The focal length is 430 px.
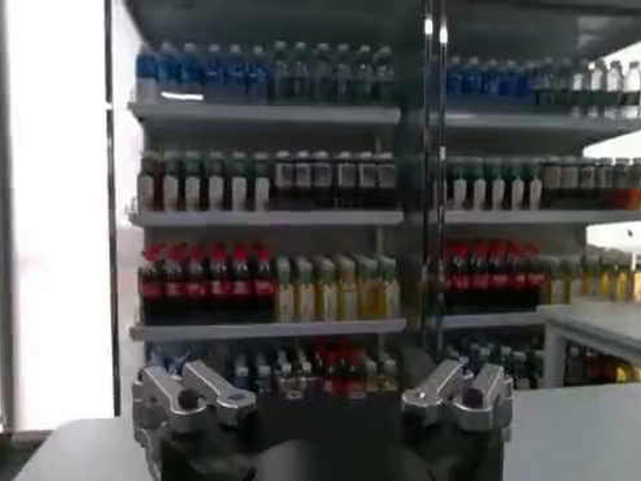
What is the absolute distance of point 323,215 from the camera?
4.635 feet

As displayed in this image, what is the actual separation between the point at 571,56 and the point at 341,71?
1.08 metres

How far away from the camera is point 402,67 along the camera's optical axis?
4.854 ft

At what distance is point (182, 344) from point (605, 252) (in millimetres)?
1655

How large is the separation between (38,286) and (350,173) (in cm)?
143.3

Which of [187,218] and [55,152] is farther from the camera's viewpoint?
[55,152]

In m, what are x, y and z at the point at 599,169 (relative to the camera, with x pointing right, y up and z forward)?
(1.031, 0.263, 1.664)

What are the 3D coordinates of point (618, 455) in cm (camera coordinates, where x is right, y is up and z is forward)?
(35.1, -25.4, 52.8)

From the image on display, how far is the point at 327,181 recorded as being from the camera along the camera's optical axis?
1.45m

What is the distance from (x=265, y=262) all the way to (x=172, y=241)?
0.46 m

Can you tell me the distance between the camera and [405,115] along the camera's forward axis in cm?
147.0

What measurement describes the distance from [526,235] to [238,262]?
4.262ft

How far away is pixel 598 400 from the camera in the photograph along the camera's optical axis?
0.68 meters

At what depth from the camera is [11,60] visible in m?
1.74

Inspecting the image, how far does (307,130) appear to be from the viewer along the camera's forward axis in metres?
1.54

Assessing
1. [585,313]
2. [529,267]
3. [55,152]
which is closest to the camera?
[585,313]

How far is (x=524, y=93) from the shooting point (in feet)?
5.34

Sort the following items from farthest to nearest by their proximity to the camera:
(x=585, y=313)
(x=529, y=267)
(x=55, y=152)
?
1. (x=55, y=152)
2. (x=529, y=267)
3. (x=585, y=313)

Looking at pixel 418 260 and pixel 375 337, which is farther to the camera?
pixel 375 337

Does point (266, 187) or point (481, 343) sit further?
point (481, 343)

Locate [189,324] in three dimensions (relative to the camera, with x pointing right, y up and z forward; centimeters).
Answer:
(-40.7, -26.1, 130.7)

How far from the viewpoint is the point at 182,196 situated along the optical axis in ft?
4.47

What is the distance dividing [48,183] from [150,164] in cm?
79.1
